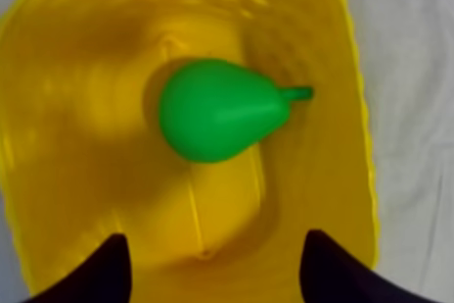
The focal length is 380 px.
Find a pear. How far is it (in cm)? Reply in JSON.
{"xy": [220, 110], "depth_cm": 22.2}
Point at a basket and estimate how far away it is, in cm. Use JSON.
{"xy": [49, 134], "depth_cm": 22.2}
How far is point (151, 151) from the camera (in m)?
0.282
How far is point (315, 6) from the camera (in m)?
0.188
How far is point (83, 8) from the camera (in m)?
0.194
